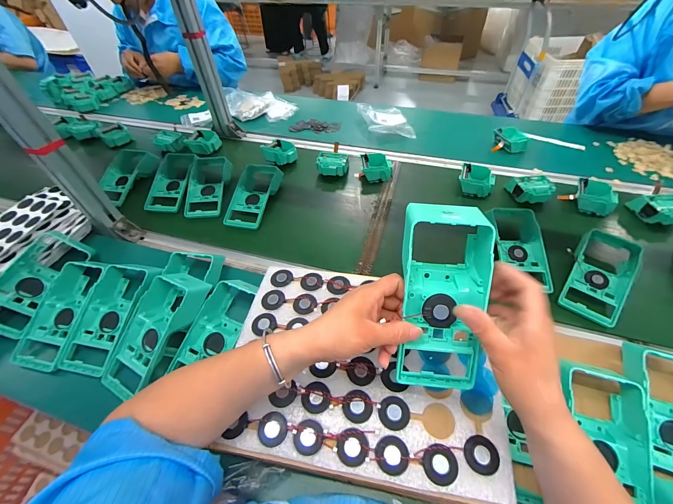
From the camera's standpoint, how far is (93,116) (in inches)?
43.37

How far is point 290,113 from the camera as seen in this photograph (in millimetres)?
1058

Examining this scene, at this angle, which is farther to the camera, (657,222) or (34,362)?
(657,222)

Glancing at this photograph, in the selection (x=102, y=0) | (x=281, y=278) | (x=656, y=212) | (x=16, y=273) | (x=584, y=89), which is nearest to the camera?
(x=281, y=278)

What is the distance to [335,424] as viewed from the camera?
330 millimetres

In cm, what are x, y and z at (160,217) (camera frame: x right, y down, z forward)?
(-41.7, -8.1, 70.5)

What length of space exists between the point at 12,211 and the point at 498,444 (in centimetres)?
93.9

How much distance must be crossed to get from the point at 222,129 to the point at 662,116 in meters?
1.249

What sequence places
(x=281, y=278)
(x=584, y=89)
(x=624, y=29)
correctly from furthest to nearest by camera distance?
1. (x=584, y=89)
2. (x=624, y=29)
3. (x=281, y=278)

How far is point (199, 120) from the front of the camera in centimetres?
102.3

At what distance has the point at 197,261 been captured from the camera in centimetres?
59.0

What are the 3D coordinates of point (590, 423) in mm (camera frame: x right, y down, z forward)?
(329, 223, 387)

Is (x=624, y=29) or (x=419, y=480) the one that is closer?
(x=419, y=480)

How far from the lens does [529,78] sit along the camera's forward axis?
2.157 m

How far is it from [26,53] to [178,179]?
1904 millimetres

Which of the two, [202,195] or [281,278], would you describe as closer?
[281,278]

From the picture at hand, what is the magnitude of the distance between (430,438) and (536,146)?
0.909 meters

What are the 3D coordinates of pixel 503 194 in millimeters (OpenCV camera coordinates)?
(402, -139, 717)

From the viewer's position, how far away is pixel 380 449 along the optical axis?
0.314 meters

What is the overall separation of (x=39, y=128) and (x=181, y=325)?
414mm

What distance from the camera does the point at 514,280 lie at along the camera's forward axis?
296 millimetres

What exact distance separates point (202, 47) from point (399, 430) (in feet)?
3.133

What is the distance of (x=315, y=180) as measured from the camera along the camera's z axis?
31.23 inches
